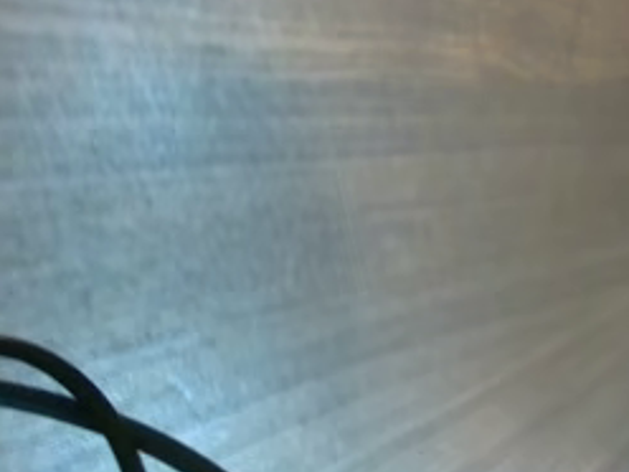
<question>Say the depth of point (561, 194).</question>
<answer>About 33.3 cm.</answer>
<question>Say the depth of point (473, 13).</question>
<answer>About 24.7 cm.</answer>
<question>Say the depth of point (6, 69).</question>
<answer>About 13.9 cm.</answer>
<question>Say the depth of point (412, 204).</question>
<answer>About 24.7 cm.</answer>
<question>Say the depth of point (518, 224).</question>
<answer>About 31.0 cm.</answer>
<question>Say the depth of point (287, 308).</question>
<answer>About 21.3 cm.</answer>
